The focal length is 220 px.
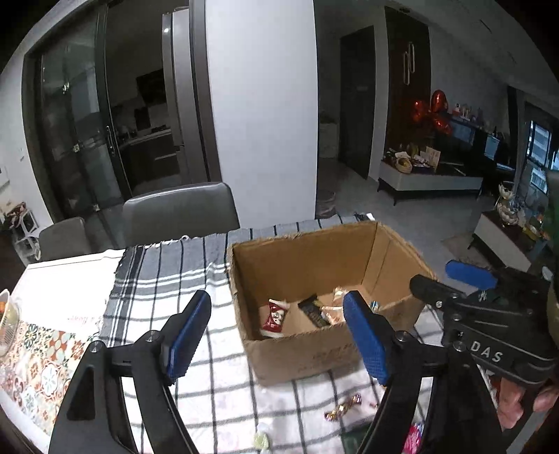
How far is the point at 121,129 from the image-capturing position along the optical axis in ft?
8.220

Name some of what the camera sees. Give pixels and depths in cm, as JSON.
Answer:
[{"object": "dark packet", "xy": [314, 310], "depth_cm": 34.8}, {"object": "red packet", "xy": [274, 316], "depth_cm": 33.4}]

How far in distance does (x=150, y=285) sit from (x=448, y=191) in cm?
332.6

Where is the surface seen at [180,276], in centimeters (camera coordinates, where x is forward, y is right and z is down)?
(44.1, -21.6, 8.6)

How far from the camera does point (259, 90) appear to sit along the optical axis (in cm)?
96.6

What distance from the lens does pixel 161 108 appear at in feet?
8.380

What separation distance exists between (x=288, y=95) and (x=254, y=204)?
2.381 ft

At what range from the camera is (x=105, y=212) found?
1292mm

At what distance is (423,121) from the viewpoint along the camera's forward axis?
70.81 inches

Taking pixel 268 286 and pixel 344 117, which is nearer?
pixel 268 286

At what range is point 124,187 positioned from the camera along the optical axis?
1.216 metres

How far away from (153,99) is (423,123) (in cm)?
377.4

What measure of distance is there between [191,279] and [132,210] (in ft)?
1.080

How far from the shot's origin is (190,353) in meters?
0.082

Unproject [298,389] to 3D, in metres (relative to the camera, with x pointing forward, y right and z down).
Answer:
(0.253, 0.031, 0.219)

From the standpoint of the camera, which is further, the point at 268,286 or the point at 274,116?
the point at 274,116

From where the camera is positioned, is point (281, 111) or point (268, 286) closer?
point (268, 286)

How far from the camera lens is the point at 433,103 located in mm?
1662
